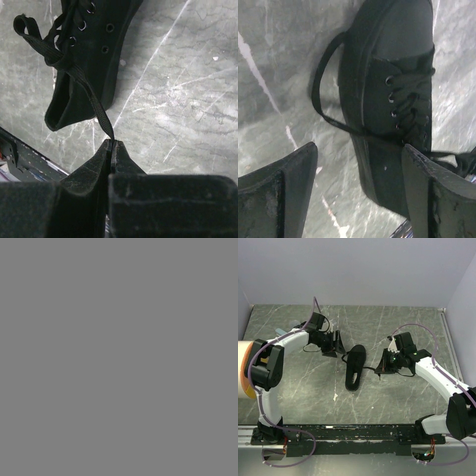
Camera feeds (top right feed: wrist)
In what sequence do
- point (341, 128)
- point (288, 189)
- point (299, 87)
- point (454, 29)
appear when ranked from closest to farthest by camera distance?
point (288, 189), point (299, 87), point (341, 128), point (454, 29)

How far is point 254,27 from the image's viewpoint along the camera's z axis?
0.135 meters

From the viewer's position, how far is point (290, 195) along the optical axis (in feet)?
0.315

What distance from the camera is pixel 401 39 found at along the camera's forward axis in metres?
0.161

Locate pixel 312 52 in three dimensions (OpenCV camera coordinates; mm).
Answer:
(-34, -50, 164)

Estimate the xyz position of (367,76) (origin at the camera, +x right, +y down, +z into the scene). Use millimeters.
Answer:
(8, -32, 163)

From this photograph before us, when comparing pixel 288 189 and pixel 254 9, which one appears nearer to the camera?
pixel 288 189

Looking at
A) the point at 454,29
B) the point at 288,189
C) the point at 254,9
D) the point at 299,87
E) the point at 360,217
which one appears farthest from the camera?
the point at 360,217

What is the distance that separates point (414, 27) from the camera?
0.532 ft

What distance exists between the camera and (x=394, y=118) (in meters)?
0.185

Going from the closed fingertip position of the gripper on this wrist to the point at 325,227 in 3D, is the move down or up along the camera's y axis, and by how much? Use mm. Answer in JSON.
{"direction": "down", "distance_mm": 113}

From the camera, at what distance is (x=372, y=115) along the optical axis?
17.8 centimetres

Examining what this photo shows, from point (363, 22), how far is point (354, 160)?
14.6 centimetres

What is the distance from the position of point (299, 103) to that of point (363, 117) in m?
0.052

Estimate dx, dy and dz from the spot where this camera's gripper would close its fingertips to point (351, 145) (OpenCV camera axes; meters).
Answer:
(-0.007, 0.011, 0.082)

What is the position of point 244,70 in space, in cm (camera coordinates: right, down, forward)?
(-7.2, -3.1, 14.1)

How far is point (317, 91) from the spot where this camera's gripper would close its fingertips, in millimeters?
62

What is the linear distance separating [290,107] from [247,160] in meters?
0.052

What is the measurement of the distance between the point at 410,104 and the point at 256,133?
0.126 m

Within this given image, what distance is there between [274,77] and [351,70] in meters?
0.056

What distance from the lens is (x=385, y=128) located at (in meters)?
0.186

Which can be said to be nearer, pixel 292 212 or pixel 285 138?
pixel 292 212

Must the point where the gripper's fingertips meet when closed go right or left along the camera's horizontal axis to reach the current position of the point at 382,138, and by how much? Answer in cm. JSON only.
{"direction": "right", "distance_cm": 2.1}

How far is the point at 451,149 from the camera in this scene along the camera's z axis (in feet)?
1.377

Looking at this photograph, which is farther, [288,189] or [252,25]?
[252,25]

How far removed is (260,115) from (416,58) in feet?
0.421

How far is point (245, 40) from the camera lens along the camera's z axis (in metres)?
0.135
